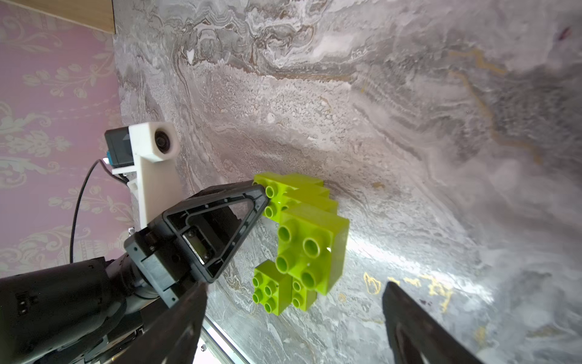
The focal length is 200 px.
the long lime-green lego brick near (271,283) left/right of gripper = left
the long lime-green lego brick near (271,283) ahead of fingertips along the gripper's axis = 0.06 meters
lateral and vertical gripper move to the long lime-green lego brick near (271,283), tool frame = left 0.02 meters, then down 0.07 meters
